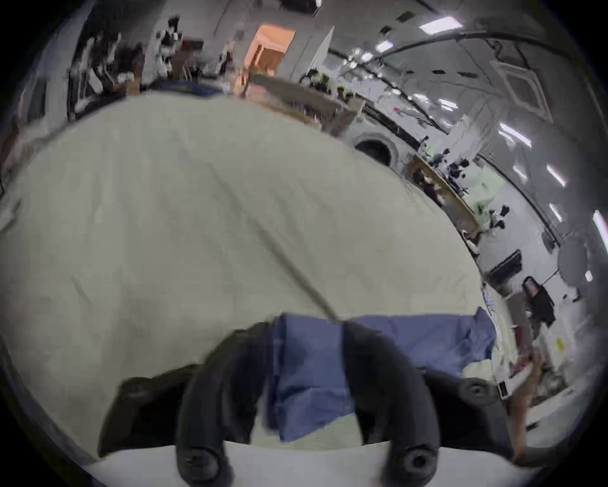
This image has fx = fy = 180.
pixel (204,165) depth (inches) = 9.6
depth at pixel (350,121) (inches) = 42.2
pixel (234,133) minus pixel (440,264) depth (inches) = -3.4
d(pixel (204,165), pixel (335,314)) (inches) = 11.3
